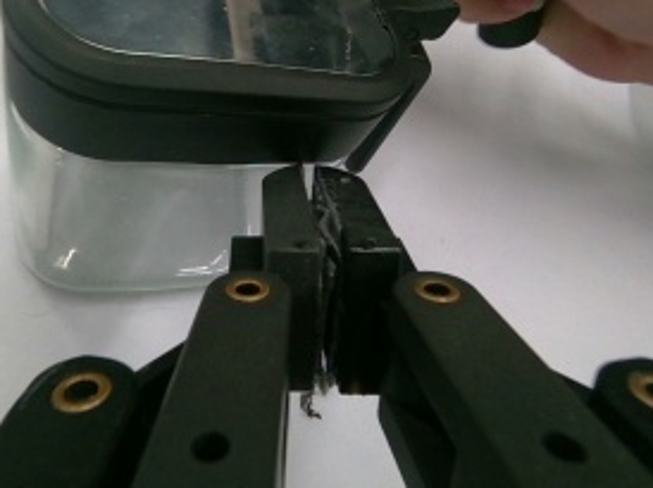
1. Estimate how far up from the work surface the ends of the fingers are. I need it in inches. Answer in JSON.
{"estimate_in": 2.2}
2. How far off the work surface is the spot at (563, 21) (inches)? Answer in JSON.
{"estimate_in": 2.4}
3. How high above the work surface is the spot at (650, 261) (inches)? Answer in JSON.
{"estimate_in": 0.0}
